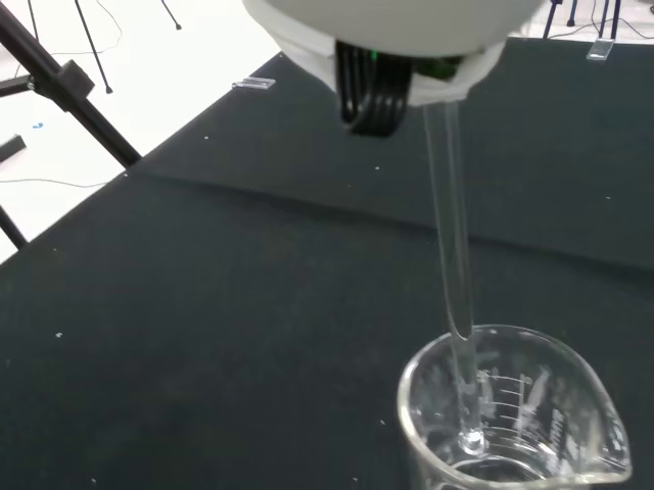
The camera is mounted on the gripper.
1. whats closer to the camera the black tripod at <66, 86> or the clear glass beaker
the clear glass beaker
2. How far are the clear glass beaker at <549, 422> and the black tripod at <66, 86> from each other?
Best guess: 48.3 cm.
